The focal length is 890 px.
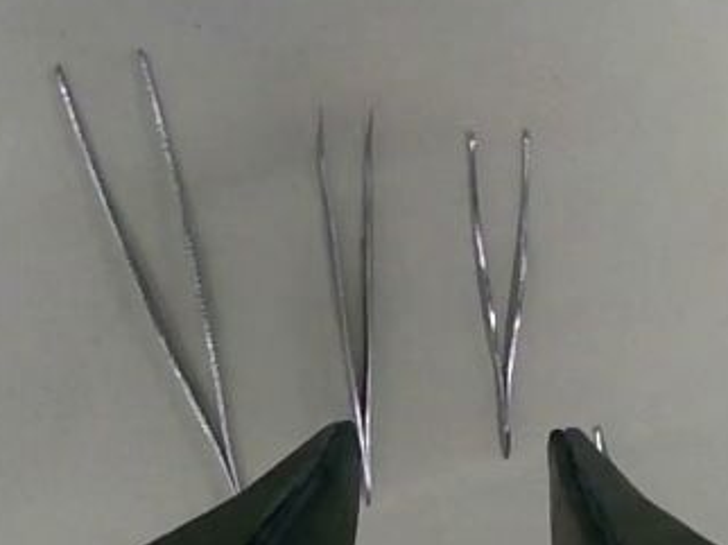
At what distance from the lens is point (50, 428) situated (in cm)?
25.8

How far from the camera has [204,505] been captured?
270 millimetres

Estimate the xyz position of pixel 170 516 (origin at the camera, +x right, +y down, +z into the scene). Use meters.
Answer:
(-0.057, 0.073, 0.269)

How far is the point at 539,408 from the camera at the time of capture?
279 millimetres

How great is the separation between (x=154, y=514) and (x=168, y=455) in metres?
0.019

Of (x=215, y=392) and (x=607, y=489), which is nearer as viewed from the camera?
(x=607, y=489)

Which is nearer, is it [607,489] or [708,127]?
[607,489]

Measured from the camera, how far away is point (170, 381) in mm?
260

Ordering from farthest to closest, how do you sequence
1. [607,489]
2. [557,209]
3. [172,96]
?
[557,209] > [172,96] > [607,489]

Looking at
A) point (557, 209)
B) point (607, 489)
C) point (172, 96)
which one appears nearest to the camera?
point (607, 489)

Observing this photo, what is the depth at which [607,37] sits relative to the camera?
256mm

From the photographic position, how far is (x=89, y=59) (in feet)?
0.783

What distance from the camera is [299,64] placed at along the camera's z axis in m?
0.246

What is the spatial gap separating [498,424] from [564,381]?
0.025m

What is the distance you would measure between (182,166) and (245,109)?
2.3cm

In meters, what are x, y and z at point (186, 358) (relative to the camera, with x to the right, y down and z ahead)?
(-0.049, 0.025, 0.259)

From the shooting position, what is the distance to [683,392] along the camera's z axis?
28.6 cm

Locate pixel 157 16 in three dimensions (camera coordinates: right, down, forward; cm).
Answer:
(-5.1, -6.4, 23.9)

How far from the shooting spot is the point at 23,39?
0.772 feet

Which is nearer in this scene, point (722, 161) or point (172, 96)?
point (172, 96)

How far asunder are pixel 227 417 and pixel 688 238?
152 millimetres

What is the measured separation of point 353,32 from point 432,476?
0.135 metres
